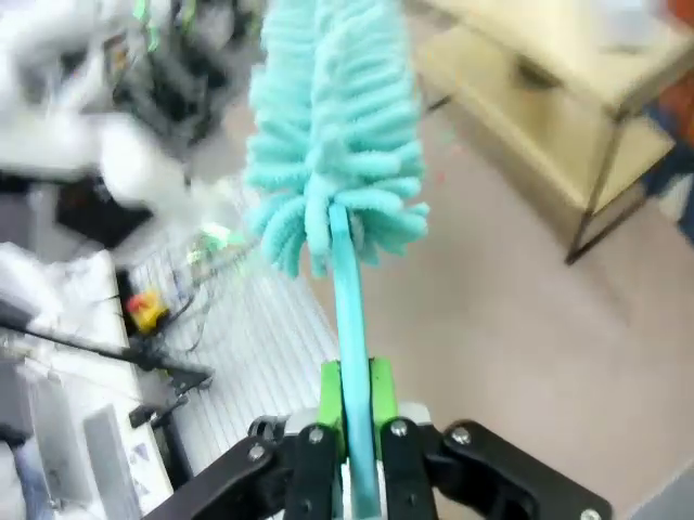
I'm wondering how far the shelf at (565, 107) is from pixel (525, 398).
418 mm
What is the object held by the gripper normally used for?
It is normally used for wiping dust off surfaces.
Report the depth value at the shelf at (565, 107).
455 mm
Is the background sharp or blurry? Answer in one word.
Blurry
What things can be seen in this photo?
A gripper holding a fluffy turquoise duster, a light wooden piece of furniture with a shelf, white and black equipment, cables, and a yellow and red object.
For this image, determine the depth of pixel (535, 92).
479 mm
whether pixel (457, 362) is farther from the viewer than pixel (357, 137)
Reply YES or NO.
YES
